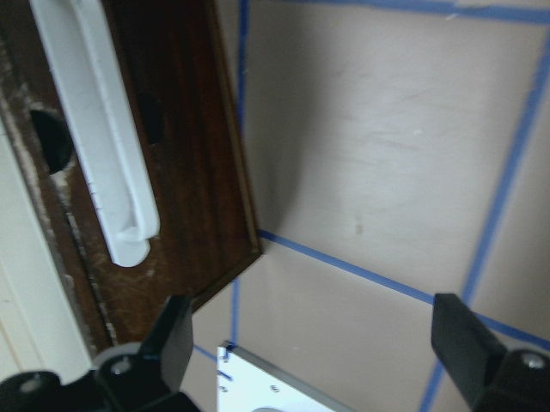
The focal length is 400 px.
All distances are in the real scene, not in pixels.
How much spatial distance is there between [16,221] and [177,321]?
0.558 feet

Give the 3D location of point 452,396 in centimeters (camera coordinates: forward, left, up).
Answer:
(39.9, -17.0, -19.2)

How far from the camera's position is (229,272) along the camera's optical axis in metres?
0.40

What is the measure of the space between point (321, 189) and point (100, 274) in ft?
0.68

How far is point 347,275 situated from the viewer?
40.9 cm

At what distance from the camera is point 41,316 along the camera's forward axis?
0.822ft

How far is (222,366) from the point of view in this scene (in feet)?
1.83

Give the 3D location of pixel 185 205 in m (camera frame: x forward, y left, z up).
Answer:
(0.350, 0.084, -0.001)

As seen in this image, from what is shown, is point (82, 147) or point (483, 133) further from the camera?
point (483, 133)

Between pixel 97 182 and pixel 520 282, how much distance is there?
331 millimetres

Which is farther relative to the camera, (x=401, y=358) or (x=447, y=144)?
(x=401, y=358)

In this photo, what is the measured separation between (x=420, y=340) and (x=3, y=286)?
0.35 m

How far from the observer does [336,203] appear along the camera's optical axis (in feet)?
1.26

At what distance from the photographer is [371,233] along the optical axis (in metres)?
0.38

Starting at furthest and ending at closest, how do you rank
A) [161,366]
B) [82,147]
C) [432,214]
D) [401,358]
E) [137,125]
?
[401,358] > [432,214] > [137,125] > [82,147] > [161,366]

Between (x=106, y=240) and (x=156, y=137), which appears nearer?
(x=106, y=240)

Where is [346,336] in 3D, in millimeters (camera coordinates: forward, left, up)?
(440, -71, -145)

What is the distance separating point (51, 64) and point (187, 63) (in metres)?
0.12

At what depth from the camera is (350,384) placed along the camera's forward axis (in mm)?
463

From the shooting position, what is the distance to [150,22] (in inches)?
12.20

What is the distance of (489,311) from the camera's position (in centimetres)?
34.8

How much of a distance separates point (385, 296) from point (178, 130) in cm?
25.0

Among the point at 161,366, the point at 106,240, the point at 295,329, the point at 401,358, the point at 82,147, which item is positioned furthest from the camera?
the point at 295,329
